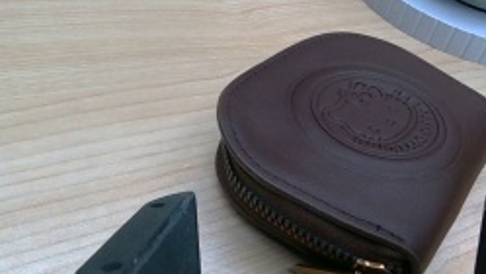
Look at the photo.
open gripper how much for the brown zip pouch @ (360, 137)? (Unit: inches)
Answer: 3.3
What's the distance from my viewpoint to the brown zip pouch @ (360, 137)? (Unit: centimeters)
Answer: 14.0
